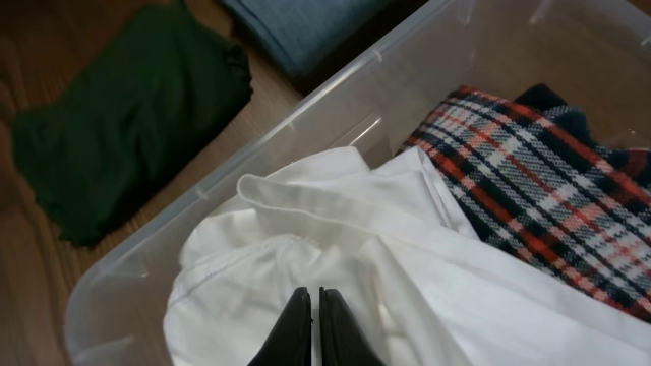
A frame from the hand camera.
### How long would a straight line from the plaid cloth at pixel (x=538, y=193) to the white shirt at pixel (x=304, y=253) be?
I'd say 0.106 meters.

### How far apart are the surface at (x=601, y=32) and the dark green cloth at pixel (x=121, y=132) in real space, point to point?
Just about 0.412 meters.

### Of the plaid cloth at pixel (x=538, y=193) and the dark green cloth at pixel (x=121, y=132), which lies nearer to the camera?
The plaid cloth is nearer.

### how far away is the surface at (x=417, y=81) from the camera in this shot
Roughly 0.186 meters.

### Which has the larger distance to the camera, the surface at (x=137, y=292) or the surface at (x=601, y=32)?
the surface at (x=601, y=32)

